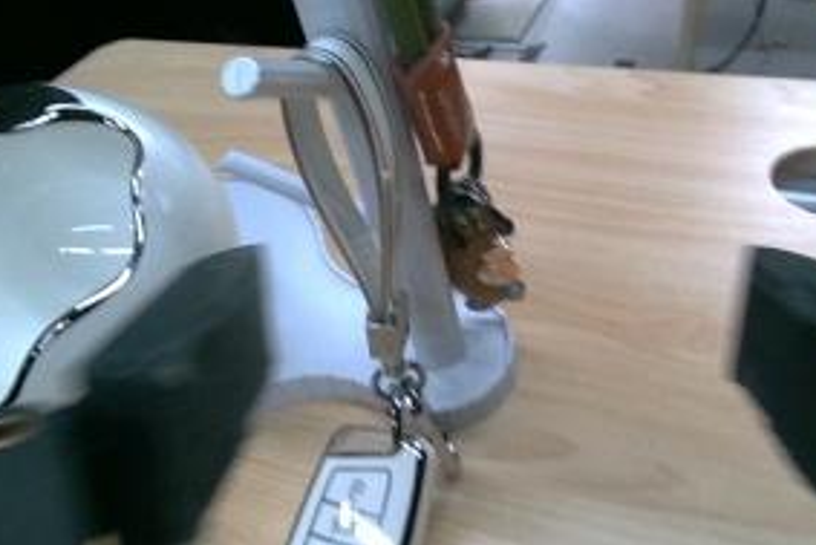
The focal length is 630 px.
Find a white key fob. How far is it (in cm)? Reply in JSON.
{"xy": [361, 523], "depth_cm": 18.3}
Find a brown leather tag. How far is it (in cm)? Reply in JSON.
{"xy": [433, 90], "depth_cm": 15.6}
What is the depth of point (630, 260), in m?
0.275
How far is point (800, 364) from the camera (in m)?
0.074
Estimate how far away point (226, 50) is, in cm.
48.9
